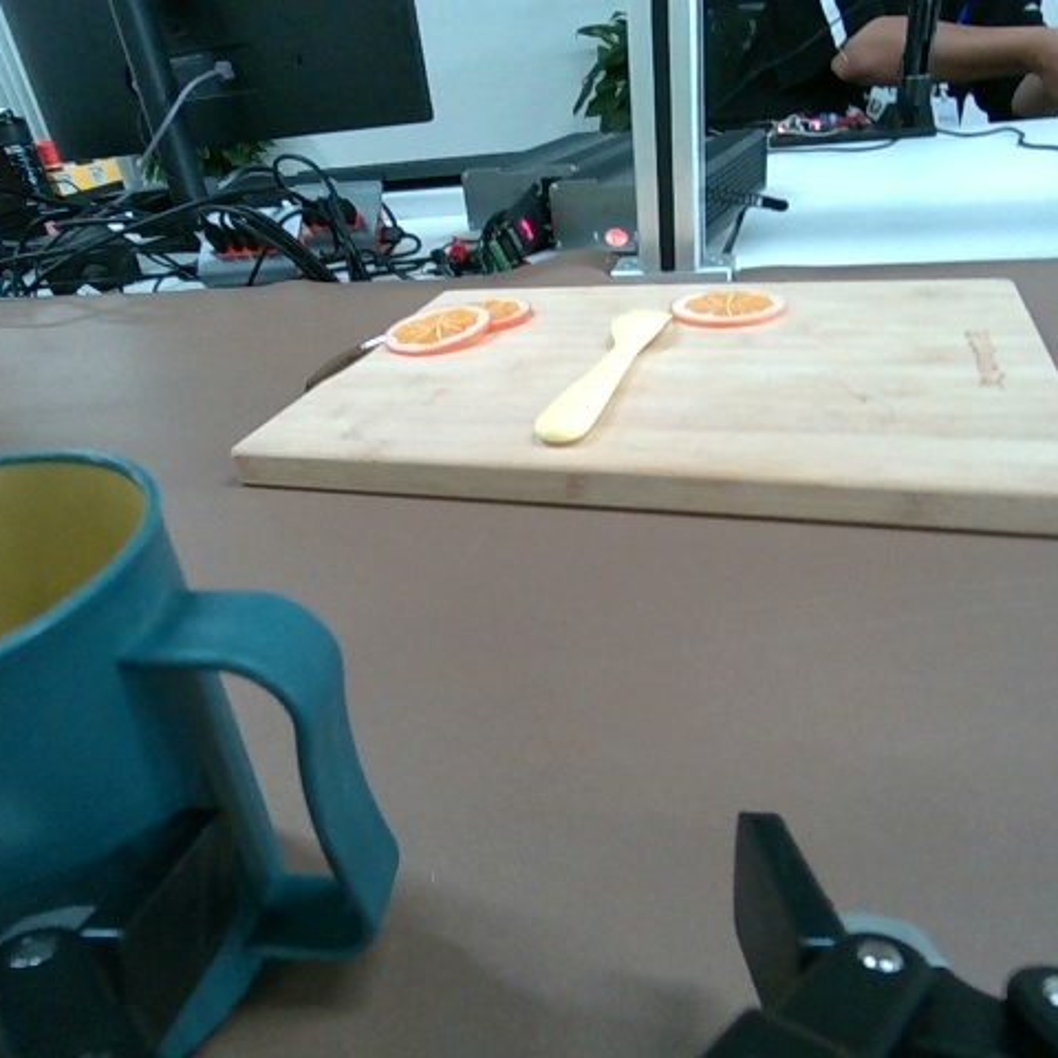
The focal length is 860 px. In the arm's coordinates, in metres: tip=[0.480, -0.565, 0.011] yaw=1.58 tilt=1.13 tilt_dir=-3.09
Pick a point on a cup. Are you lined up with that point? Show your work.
Cup: pixel (29, 715)
Spot straight below the gripper: (499, 929)
Error right in the image ≈ -0.051 m
Error up in the image ≈ -0.025 m, ignoring height (the point only appears above the landing spot because of the viewpoint)
Image right, in the arm's axes = (cos(yaw), sin(yaw)) = (cos(1.58), sin(1.58)) = (-0.009, 1.000)
Image up, in the arm's axes = (-sin(yaw), cos(yaw)) = (-1.000, -0.009)
Move = error right · image right + error up · image up = -0.051 · (-0.009, 1.000) + (-0.025) · (-1.000, -0.009) = (0.025, -0.051) m
Target = tip + move = (0.480, -0.565) + (0.025, -0.051) = (0.505, -0.616) m
Length of the move = √(0.025² + (-0.051)²) = 0.057 m
Lined up (within 0.02 m)? 0.057 ≥ 0.02, so no
